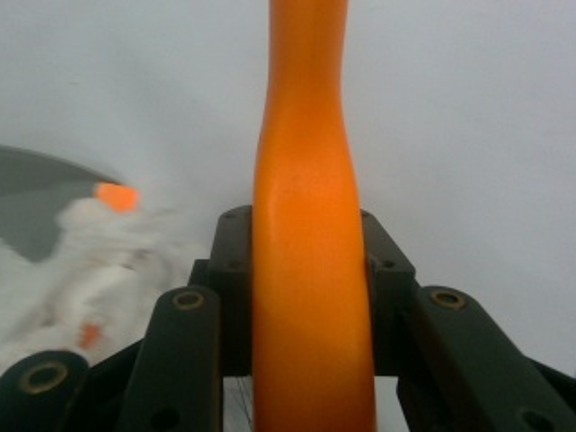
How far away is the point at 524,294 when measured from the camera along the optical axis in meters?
0.150

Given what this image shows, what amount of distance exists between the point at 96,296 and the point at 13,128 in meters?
0.107

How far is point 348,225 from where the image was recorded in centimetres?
8.3

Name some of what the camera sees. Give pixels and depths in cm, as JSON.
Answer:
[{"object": "orange brush handle", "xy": [308, 224], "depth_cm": 8.1}]

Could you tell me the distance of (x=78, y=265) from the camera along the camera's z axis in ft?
0.518

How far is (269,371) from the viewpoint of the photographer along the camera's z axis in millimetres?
73

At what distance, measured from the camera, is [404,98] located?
0.603 ft

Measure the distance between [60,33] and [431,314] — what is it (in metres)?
0.242

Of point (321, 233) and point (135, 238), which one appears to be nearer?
point (321, 233)

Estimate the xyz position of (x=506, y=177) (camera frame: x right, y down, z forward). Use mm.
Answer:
(90, -16, 168)

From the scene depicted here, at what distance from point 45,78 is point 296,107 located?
0.179 meters

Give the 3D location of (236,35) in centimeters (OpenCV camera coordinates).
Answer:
(-2.7, -9.5, 20.4)

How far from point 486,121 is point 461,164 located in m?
0.026

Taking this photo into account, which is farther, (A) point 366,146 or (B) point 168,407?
(A) point 366,146

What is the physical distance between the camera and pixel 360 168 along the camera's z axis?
0.558 feet

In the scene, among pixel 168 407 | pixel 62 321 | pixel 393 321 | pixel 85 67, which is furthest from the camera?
pixel 85 67

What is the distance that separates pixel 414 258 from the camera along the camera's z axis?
154 mm

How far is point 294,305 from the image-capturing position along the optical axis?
0.247ft
